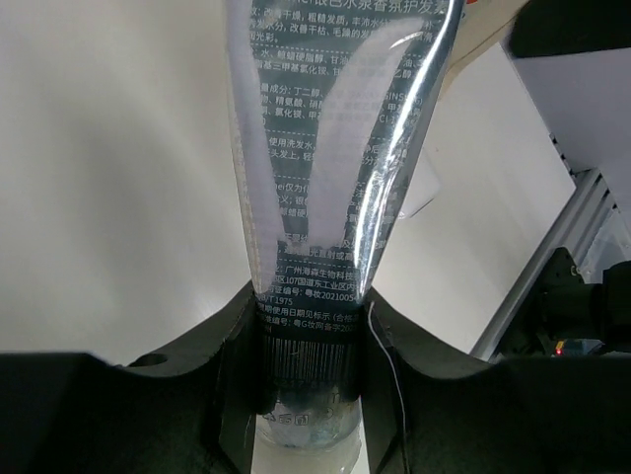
### Between the silver tube located at 335,148 and point 68,217, how much farther out is the latter, in cm? Roughly is fine.
13 cm

### Which is closer to where the photo was taken from, point 355,366 or point 402,261?
Point 355,366

### Tell me if point 412,426 is beyond 10 cm from the camera. Yes or no?
No

### Give the 3D distance separating point 412,426 and the silver tube located at 335,148. Give it in cm. Roughly is fine.
7 cm

### From where this photo was taken, how far away is point 168,20, in cm? Roughly is fine.
29 cm

